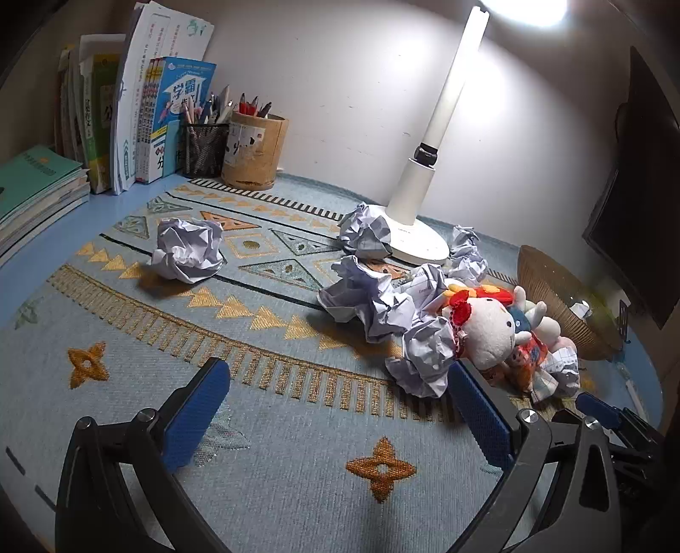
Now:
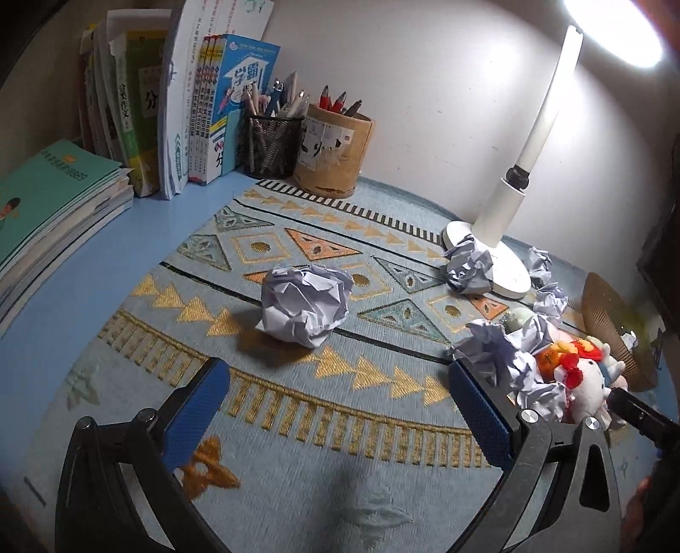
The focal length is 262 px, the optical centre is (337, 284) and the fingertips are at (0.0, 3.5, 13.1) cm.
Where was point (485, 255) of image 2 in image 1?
[378, 221]
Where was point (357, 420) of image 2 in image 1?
[212, 341]
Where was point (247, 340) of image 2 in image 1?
[146, 281]
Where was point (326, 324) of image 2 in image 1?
[195, 259]
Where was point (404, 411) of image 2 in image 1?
[261, 340]
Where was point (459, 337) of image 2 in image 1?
[332, 284]
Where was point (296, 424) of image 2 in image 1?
[162, 338]
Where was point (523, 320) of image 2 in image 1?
[417, 274]
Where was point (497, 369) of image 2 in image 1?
[370, 309]
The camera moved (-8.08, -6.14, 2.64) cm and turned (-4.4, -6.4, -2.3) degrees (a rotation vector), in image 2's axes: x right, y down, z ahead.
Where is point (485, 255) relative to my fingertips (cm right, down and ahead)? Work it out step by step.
In image 1: (378, 221)
Lens distortion: too large to triangulate
Depth by eye ≈ 25.7 cm
Right of the camera ≈ 16.5 cm
Down from the camera ≈ -3.1 cm
From the fingertips = (right, down, depth) - fingertips = (16.5, -3.1, 25.7) - (0.0, 3.5, 13.1) = (16.5, -6.6, 12.6) cm
Is that point where the fingertips would close? no
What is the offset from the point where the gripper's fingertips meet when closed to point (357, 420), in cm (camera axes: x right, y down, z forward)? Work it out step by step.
In image 1: (212, 341)
Lens distortion: too large to triangulate
Depth by eye ≈ 14.7 cm
Right of the camera ≈ 1.3 cm
Down from the camera ≈ 8.4 cm
From the fingertips = (right, down, depth) - fingertips = (1.3, 8.4, 14.7) - (0.0, 3.5, 13.1) = (1.3, 4.9, 1.6) cm
Is that point where the fingertips would close? no
